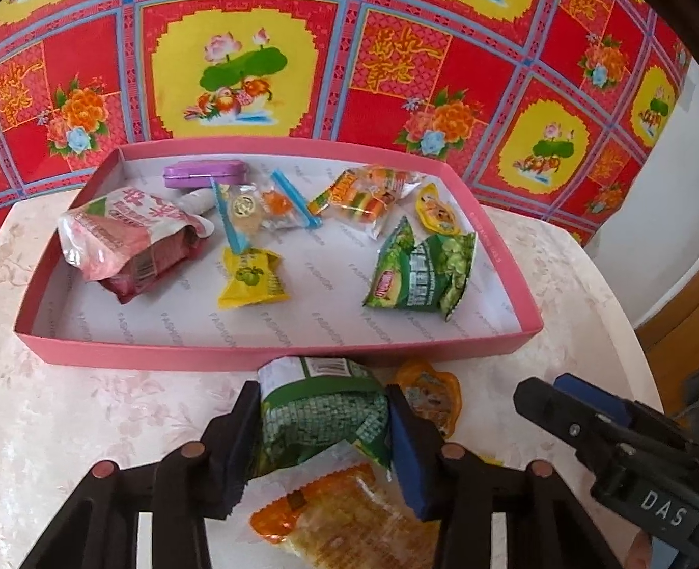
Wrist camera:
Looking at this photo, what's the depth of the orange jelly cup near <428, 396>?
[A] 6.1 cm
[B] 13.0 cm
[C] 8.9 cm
B
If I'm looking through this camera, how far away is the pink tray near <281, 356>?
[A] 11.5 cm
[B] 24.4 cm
A
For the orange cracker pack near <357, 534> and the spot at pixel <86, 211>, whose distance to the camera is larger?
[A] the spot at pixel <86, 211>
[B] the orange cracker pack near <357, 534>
A
